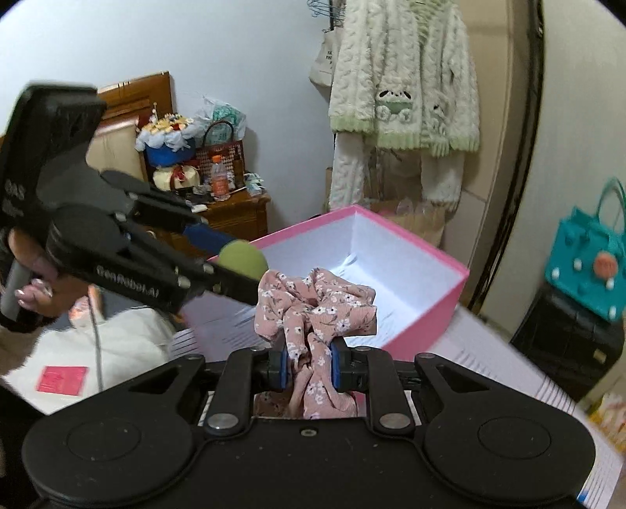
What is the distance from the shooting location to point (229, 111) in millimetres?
1056

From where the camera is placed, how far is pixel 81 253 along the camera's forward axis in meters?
0.105

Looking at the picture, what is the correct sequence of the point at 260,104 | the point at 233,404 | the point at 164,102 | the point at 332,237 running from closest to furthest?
1. the point at 233,404
2. the point at 332,237
3. the point at 164,102
4. the point at 260,104

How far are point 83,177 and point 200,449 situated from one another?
0.603 feet

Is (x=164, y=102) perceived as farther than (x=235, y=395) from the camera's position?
Yes

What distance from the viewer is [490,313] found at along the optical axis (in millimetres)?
1034

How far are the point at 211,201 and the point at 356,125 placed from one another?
593mm

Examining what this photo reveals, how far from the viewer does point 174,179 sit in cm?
101.2

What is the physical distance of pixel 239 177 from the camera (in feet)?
3.622

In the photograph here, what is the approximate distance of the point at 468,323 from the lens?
0.383m

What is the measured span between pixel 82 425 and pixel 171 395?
25mm

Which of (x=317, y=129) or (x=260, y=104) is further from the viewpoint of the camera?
(x=317, y=129)

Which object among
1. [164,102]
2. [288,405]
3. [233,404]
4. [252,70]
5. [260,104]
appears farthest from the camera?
[260,104]

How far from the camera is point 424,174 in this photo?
109.3cm

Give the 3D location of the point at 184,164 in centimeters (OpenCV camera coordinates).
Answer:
(-50.3, -43.3, 104.5)

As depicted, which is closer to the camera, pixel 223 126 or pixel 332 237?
pixel 332 237

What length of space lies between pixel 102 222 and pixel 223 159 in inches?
39.89

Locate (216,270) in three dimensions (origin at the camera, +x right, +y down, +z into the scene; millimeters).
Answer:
(-53, 0, 163)

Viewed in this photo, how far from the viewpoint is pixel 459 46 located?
2.185 ft

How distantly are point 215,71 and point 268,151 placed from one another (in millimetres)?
491

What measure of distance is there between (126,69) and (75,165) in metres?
1.190

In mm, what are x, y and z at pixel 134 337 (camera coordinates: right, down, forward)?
(-451, 171, 641)

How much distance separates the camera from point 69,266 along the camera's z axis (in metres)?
0.106
